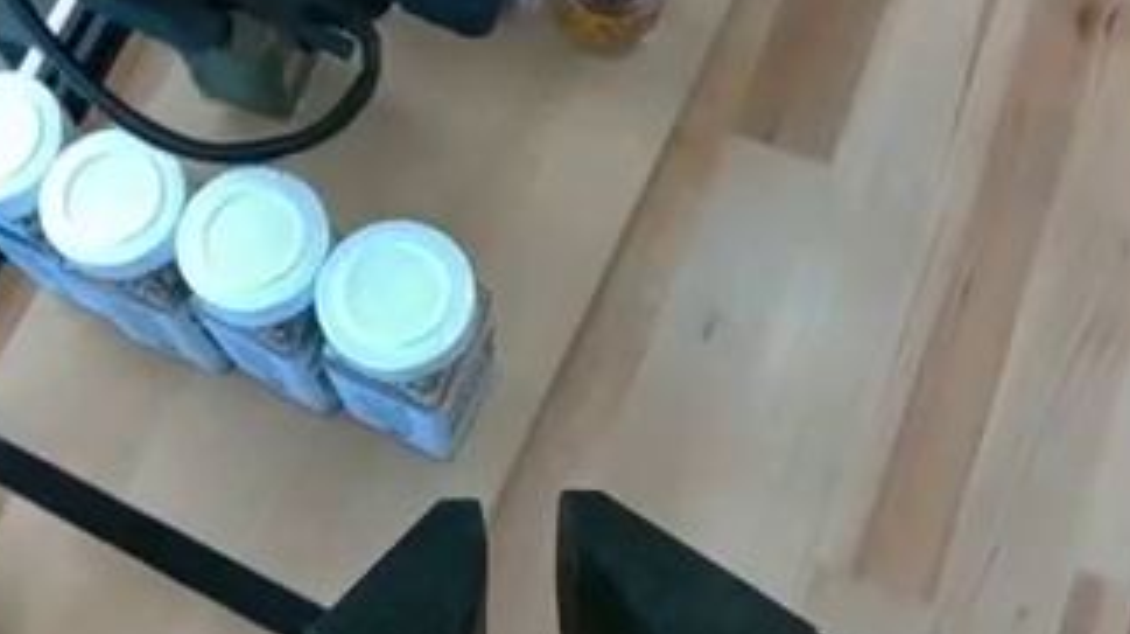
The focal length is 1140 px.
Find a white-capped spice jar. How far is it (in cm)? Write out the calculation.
Position in the image: (250, 229)
Endpoints: (195, 294), (314, 289)
Span in the image = √((314 − 195)² + (294 − 289)²) = 119 px
Physical span ≈ 3.4 cm
Distance from the camera = focal length × physical span ÷ span in the image = 1140 × 3.4 ÷ 119 = 32.6 cm
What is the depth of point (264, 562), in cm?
40.5
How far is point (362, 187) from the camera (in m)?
0.444
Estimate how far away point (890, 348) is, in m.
0.448
